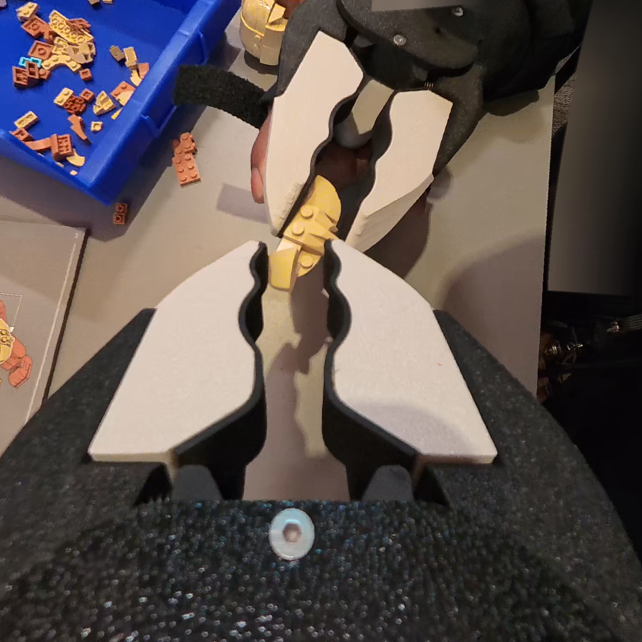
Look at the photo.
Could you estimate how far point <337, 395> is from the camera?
about 74 millimeters

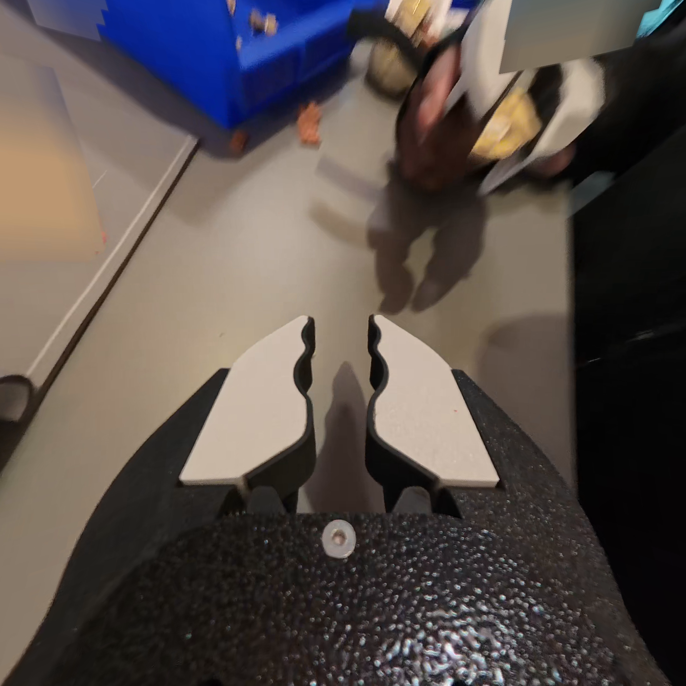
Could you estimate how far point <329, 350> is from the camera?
about 180 millimeters

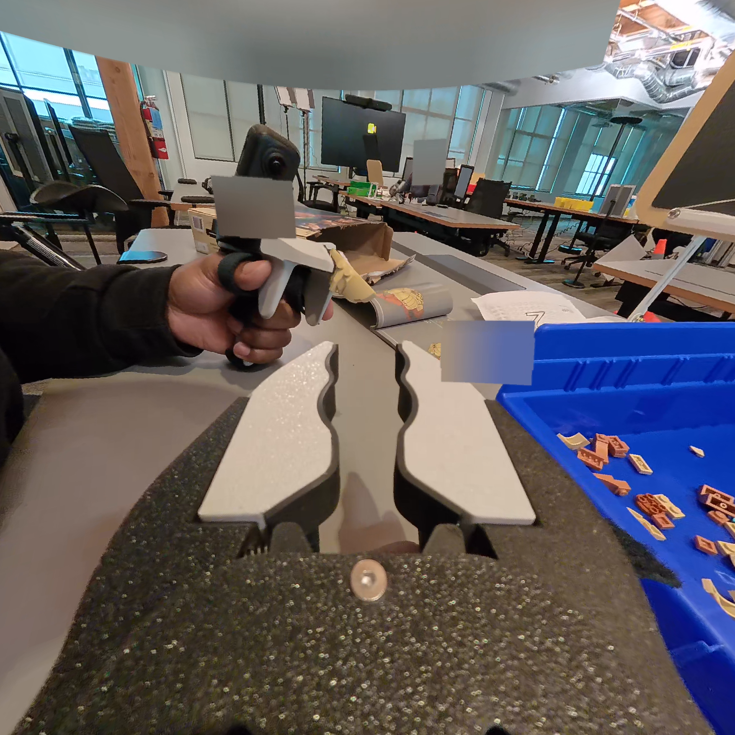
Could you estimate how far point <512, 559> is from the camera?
about 56 millimeters

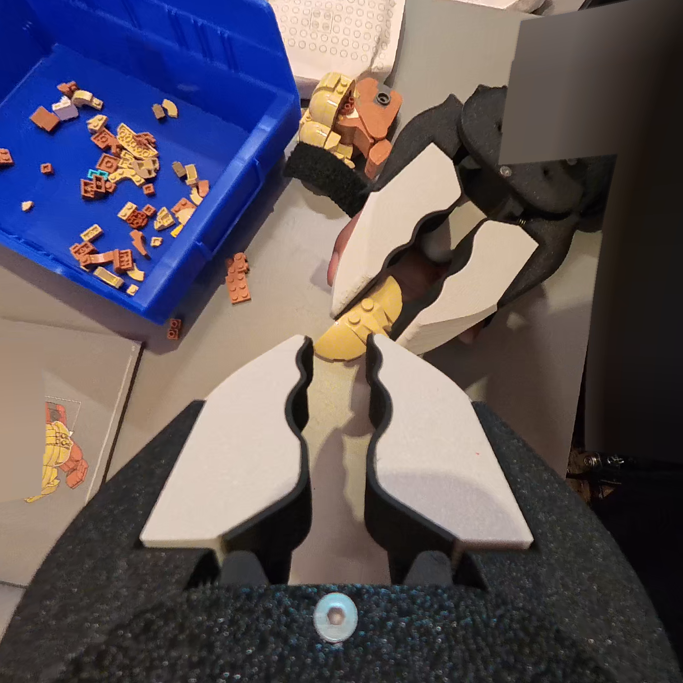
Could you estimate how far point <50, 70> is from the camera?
about 372 millimeters

